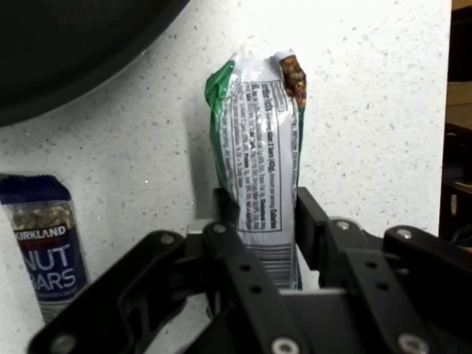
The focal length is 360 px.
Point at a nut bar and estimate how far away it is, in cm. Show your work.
Location: (47, 241)
Endpoints: (20, 250), (76, 227)
Apparent size = sqrt((76 - 20)^2 + (250 - 227)^2) = 61 px
Real size ≈ 3.3 cm
Distance from the camera = focal length * real size / apparent size = 360 * 3.3 / 61 = 19.5 cm
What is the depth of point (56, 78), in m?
0.183
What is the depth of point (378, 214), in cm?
21.6
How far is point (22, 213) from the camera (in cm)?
20.3
